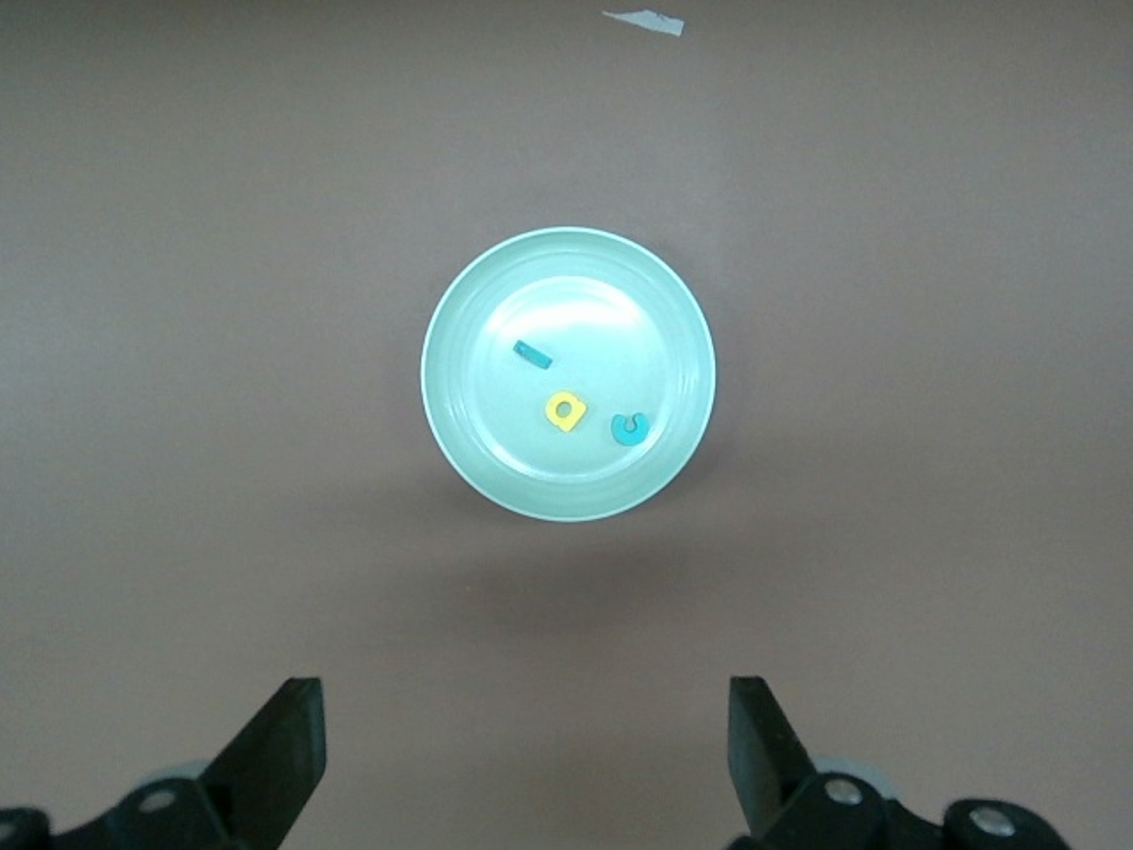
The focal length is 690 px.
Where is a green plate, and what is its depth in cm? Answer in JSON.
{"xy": [572, 310], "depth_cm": 47.4}
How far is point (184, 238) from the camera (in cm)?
47.6
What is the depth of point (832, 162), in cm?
46.8
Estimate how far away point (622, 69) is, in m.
0.463
